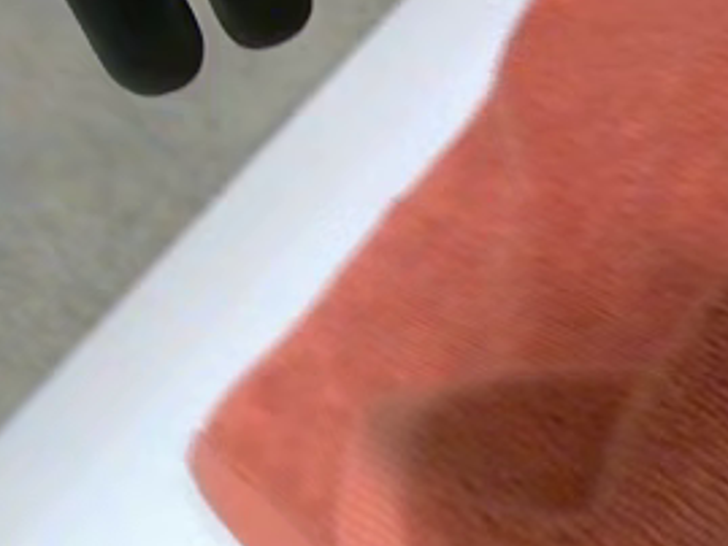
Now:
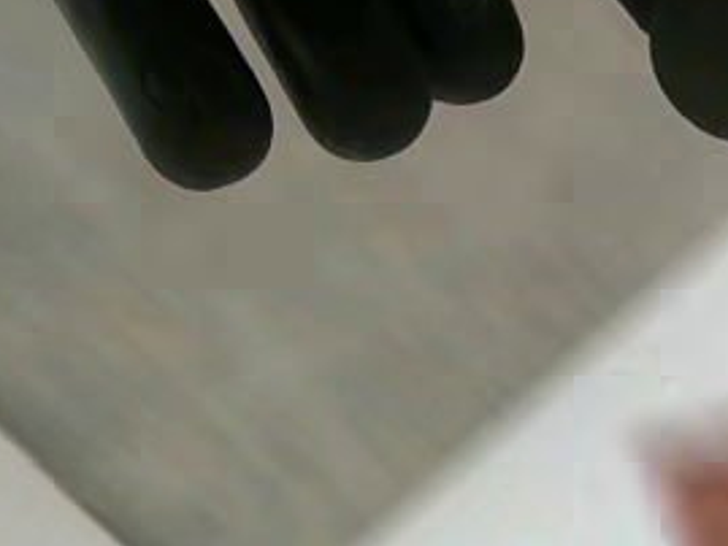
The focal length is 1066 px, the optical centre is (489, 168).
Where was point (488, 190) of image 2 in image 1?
[24, 71]
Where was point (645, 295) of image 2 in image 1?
[235, 172]
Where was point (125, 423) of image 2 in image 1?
out of view
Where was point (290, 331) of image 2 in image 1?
out of view
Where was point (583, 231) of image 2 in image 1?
[149, 107]
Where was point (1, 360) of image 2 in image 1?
out of view
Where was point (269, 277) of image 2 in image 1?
out of view
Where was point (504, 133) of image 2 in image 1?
[33, 2]
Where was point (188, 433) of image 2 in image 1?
out of view
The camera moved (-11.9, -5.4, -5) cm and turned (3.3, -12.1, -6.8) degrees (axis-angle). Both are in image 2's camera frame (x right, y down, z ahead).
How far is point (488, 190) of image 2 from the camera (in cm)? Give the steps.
Match in image 1: (24, 71)
Lens distortion: small
Without the rotation = (24, 71) rotated by (-3.3, 12.1, 6.8) degrees = (284, 99)
Parallax in x = 284 - 488 = -204 px
Pixels from centre = 284 - 489 = -205 px
Depth = (focal length × move right - pixels from centre × move ahead) / parallax = (1066 × (-11.9) - (-205) × (-5)) / (-204) = (-12685.4 - 1025) / (-204) = -13710.4 / (-204) = 67.2 cm
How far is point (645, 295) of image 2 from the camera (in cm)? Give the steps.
Match in image 1: (235, 172)
Lens distortion: small
Without the rotation = (235, 172) rotated by (-3.3, 12.1, 6.8) degrees = (462, 216)
Parallax in x = 462 - 645 = -183 px
Pixels from centre = 462 - 489 = -27 px
Depth = (focal length × move right - pixels from centre × move ahead) / parallax = (1066 × (-11.9) - (-27) × (-5)) / (-183) = (-12685.4 - 135) / (-183) = -12820.4 / (-183) = 70.1 cm
